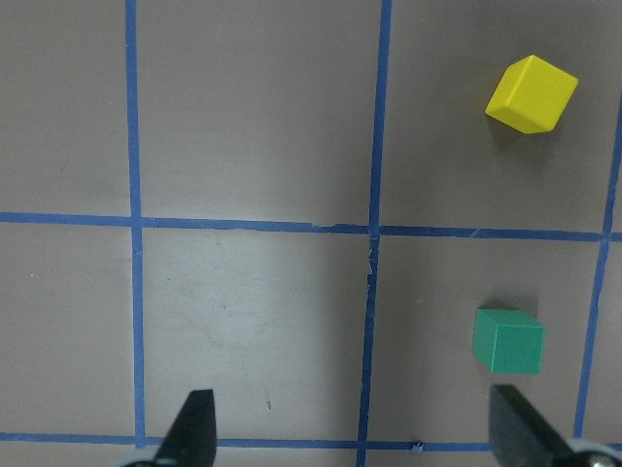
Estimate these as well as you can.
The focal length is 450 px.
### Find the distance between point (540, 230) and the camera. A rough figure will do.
Around 462 mm.

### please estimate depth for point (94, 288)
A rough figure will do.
Around 461 mm.

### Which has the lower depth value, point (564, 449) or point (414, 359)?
Point (564, 449).

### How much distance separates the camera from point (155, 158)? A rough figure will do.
Around 441 mm.

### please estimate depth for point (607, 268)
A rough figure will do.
Around 470 mm.

